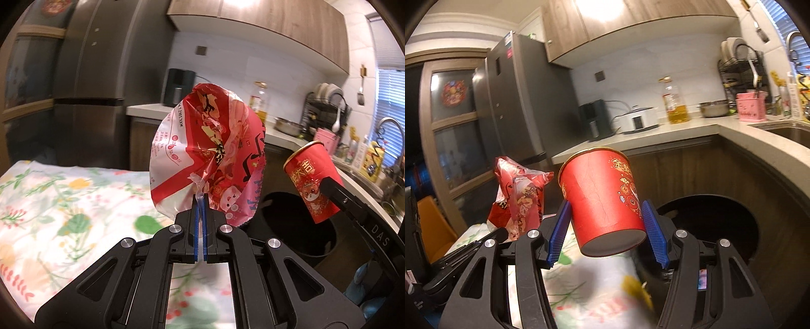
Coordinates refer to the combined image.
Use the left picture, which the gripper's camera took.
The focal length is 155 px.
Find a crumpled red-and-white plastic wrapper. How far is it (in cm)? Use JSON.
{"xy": [210, 157], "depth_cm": 13.1}
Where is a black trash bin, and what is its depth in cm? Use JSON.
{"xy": [299, 241], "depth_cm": 33.5}
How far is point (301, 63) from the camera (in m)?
1.012
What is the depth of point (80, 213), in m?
0.244
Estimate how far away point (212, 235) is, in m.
0.078
